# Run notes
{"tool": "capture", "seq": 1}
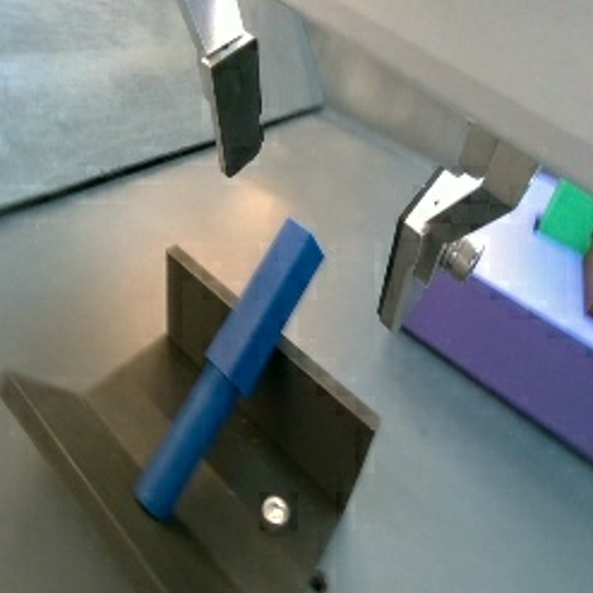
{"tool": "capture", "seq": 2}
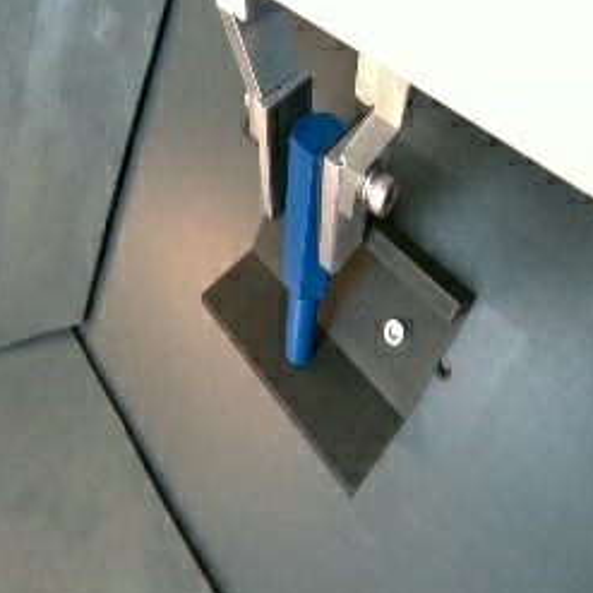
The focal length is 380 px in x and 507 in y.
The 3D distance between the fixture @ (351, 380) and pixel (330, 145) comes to 10.8 cm.
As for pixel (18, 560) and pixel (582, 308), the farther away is pixel (18, 560).
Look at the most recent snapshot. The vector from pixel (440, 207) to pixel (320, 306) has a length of 7.4 cm.
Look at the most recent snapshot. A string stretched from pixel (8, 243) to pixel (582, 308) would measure 40.8 cm.
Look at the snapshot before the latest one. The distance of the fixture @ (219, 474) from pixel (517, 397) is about 18.8 cm.
